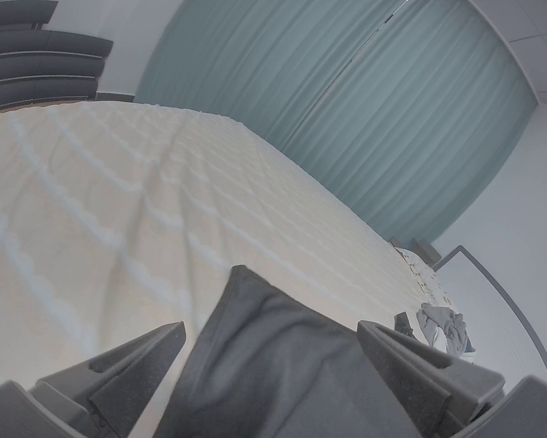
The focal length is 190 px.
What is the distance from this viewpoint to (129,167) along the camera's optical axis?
231 millimetres

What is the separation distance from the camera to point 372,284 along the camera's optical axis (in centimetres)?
47.9

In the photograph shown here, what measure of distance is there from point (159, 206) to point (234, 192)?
6.95 inches

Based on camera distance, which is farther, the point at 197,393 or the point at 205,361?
the point at 205,361

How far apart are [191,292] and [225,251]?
3.17 inches

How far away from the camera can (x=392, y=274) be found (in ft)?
2.375

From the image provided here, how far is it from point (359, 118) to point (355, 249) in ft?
3.865

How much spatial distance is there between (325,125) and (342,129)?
13.3 cm

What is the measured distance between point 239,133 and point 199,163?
609mm

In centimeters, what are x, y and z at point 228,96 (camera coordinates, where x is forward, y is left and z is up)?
(141.1, 37.5, 104.1)

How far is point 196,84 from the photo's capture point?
1.415 meters

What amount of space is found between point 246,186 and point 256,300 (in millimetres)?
292

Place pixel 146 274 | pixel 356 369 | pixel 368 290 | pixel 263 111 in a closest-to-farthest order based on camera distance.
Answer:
pixel 146 274 < pixel 356 369 < pixel 368 290 < pixel 263 111

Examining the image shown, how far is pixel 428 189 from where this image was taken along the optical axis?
137.9 centimetres

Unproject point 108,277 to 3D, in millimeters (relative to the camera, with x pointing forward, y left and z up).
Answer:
(118, 137, -46)

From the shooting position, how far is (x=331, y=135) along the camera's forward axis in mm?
1386

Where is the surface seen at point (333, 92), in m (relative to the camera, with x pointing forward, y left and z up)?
(1.252, -0.456, 0.968)

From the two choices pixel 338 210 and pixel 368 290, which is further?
pixel 338 210

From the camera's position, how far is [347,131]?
134.7 centimetres

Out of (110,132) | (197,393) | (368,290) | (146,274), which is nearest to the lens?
(197,393)

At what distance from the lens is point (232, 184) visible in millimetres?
393

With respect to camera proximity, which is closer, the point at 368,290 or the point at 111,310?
the point at 111,310

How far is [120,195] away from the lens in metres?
0.187
